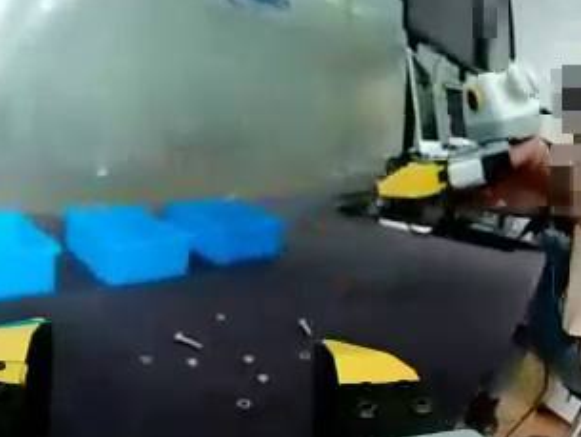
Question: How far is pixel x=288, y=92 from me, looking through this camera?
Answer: The camera is 105.9 cm from pixel x=288, y=92.

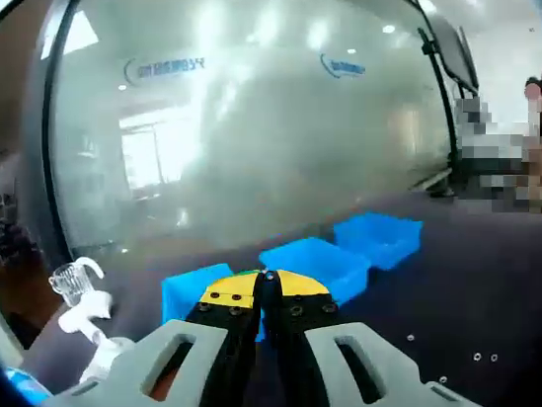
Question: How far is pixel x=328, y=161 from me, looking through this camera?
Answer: The camera is 65.6 cm from pixel x=328, y=161.

